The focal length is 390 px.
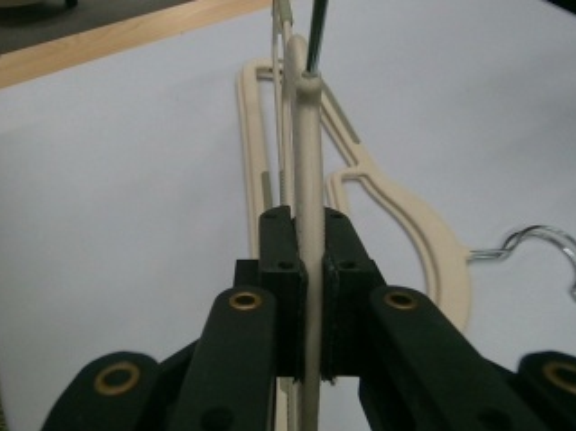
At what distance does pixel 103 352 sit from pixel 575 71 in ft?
1.536

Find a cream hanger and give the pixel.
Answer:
(302,154)

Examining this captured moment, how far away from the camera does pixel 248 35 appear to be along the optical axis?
402 millimetres

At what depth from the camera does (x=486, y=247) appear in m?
0.267

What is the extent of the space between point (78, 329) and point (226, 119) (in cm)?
19.4

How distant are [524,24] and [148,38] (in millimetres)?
409

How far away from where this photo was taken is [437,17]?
1.451ft

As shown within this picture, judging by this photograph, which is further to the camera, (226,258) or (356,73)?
(356,73)

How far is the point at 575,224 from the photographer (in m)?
0.284

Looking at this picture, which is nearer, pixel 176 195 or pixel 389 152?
pixel 176 195

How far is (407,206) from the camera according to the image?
280 millimetres

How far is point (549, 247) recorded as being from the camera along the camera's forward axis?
0.270 metres

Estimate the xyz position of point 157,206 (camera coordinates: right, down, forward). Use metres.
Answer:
(-0.091, -0.006, 0.269)

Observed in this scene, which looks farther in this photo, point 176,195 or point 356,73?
point 356,73

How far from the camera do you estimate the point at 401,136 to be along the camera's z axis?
32.6 centimetres

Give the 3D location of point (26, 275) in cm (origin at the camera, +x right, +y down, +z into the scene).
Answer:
(-16.3, 3.7, 23.1)

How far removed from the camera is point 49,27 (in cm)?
145.9

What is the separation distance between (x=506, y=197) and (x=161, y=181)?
0.825 feet
